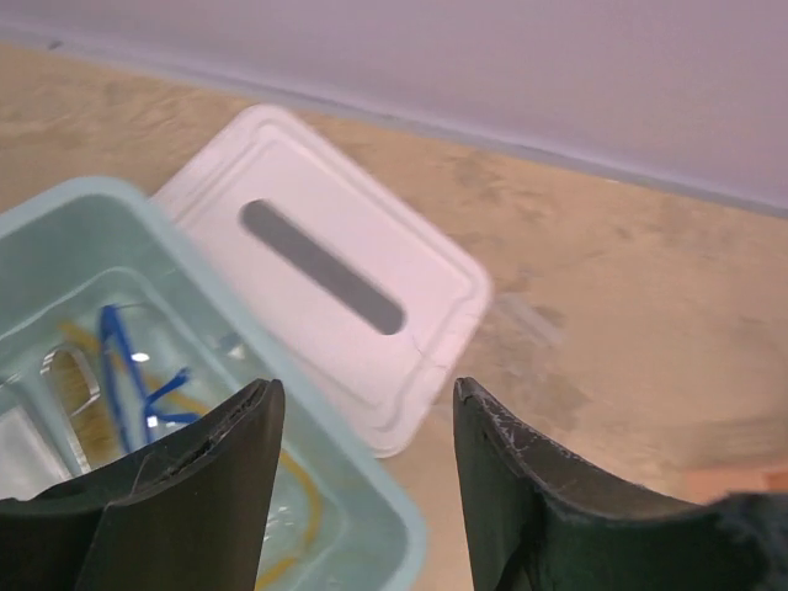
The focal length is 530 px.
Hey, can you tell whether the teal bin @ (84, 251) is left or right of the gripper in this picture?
Left
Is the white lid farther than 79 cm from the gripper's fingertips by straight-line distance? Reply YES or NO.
NO
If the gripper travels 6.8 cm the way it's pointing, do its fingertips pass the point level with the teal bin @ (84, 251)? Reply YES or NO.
NO
